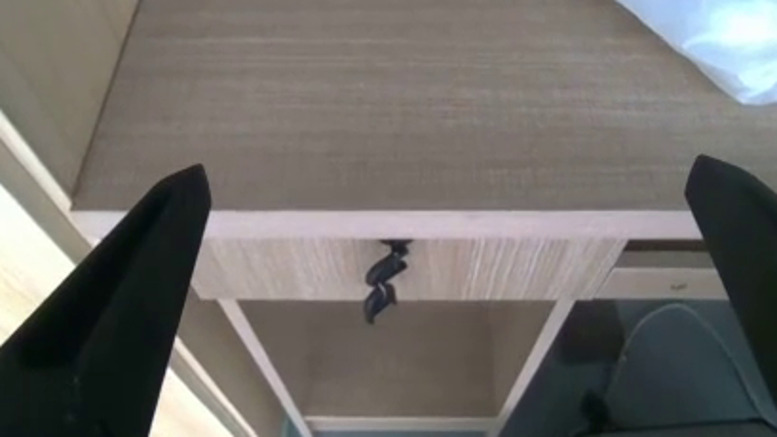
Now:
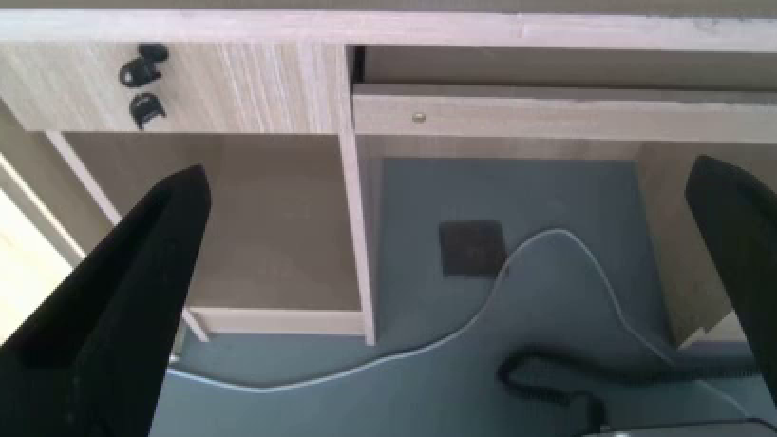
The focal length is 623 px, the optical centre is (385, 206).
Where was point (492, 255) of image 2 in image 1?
[612, 341]
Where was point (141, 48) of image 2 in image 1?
[387, 242]
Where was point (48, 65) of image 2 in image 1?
[256, 248]
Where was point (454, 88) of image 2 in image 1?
hidden
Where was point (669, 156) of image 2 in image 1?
out of view
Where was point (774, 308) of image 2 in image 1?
on the gripper
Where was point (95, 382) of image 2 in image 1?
on the gripper
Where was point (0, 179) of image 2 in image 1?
hidden
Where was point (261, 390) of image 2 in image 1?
out of view
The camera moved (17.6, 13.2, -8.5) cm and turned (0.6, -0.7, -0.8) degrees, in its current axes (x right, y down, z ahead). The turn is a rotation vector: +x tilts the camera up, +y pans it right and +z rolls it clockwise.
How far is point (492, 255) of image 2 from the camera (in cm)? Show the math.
In image 1: (612, 341)
Lens distortion: small
With the camera's turn undone = (612, 341) rotated by (-0.6, 0.7, 0.8) degrees = (619, 352)
Disparity in x = 619 - 492 = 127 px
Pixels from centre = 619 - 385 = 234 px
Depth = (focal length × move right - pixels from centre × move ahead) / disparity = (623 × 17.6 - 234 × (-8.5)) / 127 = (10964.8 - (-1989)) / 127 = 12953.8 / 127 = 102.0 cm
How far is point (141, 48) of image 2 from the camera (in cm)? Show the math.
In image 1: (387, 242)
Lens distortion: small
With the camera's turn undone = (387, 242) rotated by (-0.6, 0.7, 0.8) degrees = (394, 249)
Disparity in x = 394 - 141 = 253 px
Pixels from centre = 394 - 385 = 9 px
Depth = (focal length × move right - pixels from centre × move ahead) / disparity = (623 × 17.6 - 9 × (-8.5)) / 253 = (10964.8 - (-76.5)) / 253 = 11041.3 / 253 = 43.6 cm
